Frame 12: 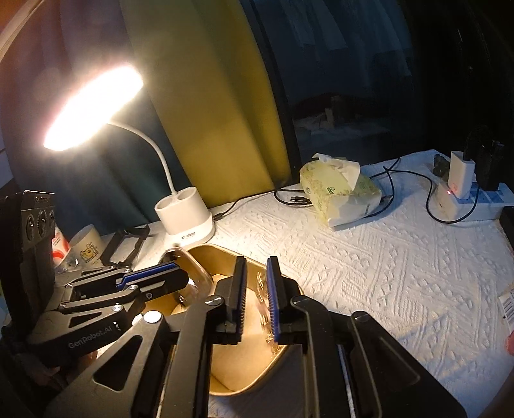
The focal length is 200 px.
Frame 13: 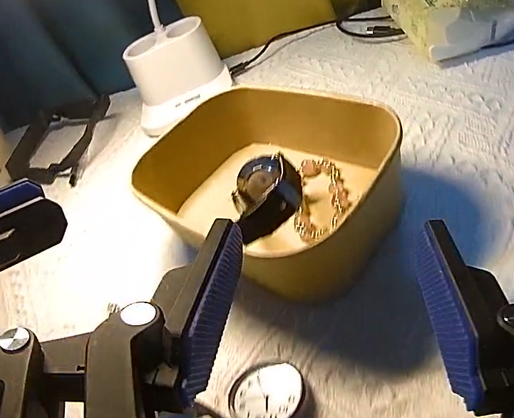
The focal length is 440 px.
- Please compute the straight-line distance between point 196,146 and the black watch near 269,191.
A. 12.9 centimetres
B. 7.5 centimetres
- A
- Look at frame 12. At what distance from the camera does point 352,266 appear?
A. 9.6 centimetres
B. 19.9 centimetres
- B
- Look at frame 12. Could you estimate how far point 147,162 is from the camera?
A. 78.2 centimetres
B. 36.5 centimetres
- B
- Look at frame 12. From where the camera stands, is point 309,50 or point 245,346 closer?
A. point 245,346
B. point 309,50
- A
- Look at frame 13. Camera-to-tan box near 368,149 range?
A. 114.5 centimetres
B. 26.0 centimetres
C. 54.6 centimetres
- B
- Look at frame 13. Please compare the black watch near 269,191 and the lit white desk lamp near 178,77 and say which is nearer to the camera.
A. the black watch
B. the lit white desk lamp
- A
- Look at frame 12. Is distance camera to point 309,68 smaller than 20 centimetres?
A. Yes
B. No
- B
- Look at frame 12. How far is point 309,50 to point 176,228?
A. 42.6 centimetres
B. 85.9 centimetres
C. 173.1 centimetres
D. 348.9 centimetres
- A
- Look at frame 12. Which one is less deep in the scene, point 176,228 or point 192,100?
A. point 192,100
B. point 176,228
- A
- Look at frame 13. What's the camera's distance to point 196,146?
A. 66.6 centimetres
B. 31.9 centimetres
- B
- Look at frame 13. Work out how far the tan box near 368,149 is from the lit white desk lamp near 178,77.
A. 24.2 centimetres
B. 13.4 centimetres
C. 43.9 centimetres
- A
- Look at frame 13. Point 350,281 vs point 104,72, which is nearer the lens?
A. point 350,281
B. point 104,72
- A
